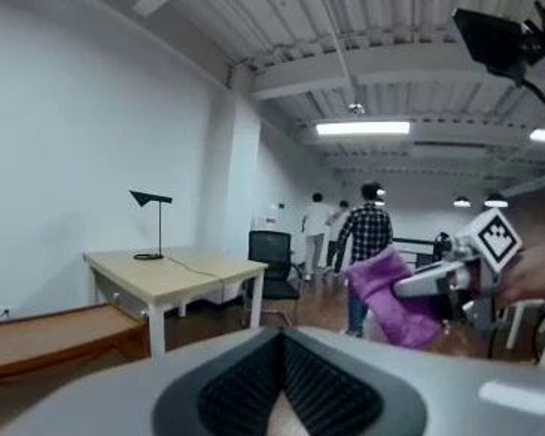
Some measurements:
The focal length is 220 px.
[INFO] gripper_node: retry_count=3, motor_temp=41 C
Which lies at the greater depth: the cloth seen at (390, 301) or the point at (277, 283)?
point at (277, 283)
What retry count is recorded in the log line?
The retry count is 3.
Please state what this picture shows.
The picture shows an indoor workspace in which a gripper holds a purple cloth, with a desk, a lamp, an office chair and several people in the background.
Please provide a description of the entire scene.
The scene is a white-walled room with exposed ceiling beams and bright overhead lights. On the left, a black lamp stands on a light wooden desk with white legs, and a dark office chair is beside it. On the right, a gripper bearing a black-and-white square marker holds a purple cloth, while people stand or walk farther back in the room.
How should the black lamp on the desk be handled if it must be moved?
It should be lifted upright by its base or stem, with care taken not to pull its cable.
